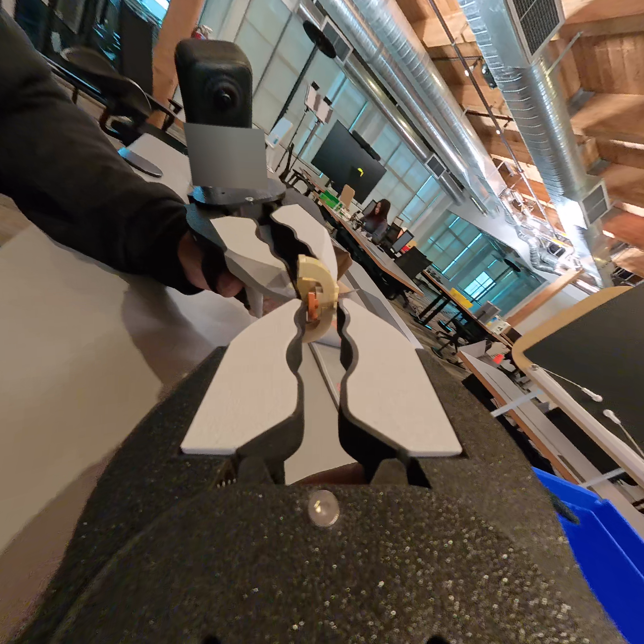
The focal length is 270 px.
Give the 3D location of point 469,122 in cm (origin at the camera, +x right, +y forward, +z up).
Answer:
(268.4, 492.0, 362.5)

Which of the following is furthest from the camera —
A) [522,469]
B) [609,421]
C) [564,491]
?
[609,421]

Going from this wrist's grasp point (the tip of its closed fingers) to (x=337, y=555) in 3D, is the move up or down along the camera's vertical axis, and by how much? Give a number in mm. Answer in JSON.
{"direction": "down", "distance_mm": 47}

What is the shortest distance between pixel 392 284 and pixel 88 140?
2.93 m

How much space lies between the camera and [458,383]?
0.08 meters

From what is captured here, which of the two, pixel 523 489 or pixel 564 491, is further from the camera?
pixel 564 491

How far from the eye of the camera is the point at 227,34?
4339 millimetres

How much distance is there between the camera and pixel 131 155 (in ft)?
1.58

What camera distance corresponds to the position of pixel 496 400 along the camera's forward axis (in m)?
1.68

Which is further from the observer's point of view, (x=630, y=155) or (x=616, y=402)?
(x=630, y=155)

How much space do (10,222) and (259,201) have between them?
1.70m

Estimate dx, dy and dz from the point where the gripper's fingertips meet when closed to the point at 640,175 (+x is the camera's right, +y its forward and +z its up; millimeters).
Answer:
(4109, 3342, 1875)

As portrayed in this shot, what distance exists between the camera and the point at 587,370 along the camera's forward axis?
1.496 feet

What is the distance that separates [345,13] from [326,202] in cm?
271.1

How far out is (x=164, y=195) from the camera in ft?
0.89

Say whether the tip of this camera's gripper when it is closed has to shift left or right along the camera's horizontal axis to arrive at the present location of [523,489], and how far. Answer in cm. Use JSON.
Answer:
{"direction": "right", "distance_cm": 4.3}

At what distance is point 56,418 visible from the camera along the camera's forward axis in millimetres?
155

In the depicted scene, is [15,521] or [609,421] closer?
[15,521]

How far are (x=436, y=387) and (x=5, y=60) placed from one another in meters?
0.41

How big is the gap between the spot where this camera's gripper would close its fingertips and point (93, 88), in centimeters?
63.2

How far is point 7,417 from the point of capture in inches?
5.63

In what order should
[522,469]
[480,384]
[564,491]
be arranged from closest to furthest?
1. [522,469]
2. [564,491]
3. [480,384]

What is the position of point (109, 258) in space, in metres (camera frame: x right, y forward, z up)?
(-0.208, 0.265, 0.062)

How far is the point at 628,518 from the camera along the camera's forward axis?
125.1cm

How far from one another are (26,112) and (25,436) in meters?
0.29

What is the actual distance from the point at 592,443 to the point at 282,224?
2714 mm

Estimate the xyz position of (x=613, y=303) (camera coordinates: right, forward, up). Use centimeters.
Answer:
(52.5, 48.7, 3.4)
